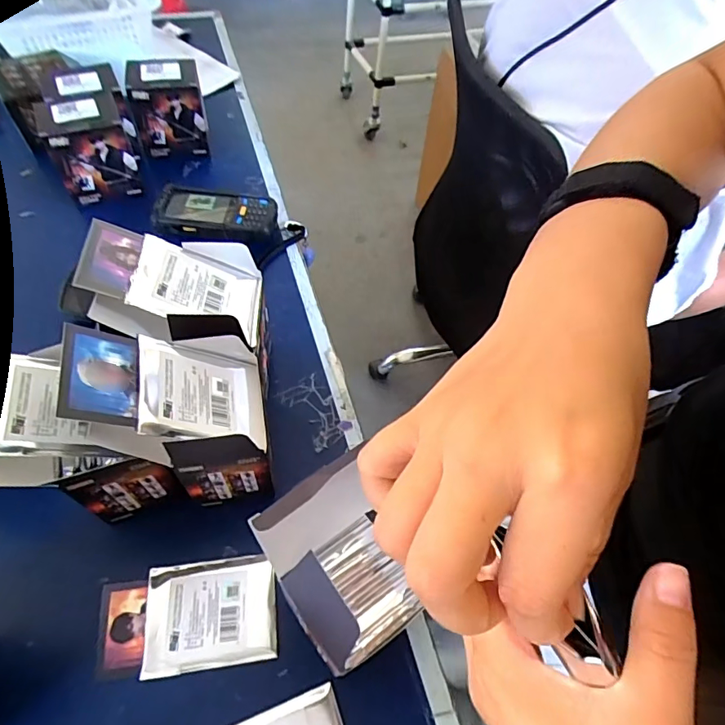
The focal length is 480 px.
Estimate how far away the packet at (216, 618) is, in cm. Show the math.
Opposite edges: (145, 617), (276, 617)
True size ~ 10.9 cm
Apparent size = 276 - 145 = 131 px
Depth = focal length * true size / apparent size = 480 * 10.9 / 131 = 39.9 cm
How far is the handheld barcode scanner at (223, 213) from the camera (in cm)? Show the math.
Opposite edges: (153, 208), (278, 225)
True size ~ 16.8 cm
Apparent size = sqrt((278 - 153)**2 + (225 - 208)**2) = 126 px
Depth = focal length * true size / apparent size = 480 * 16.8 / 126 = 64.0 cm
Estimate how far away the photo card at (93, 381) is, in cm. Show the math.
Opposite edges: (97, 330), (97, 422)
True size ~ 6.1 cm
Apparent size = 422 - 330 = 92 px
Depth = focal length * true size / apparent size = 480 * 6.1 / 92 = 31.8 cm
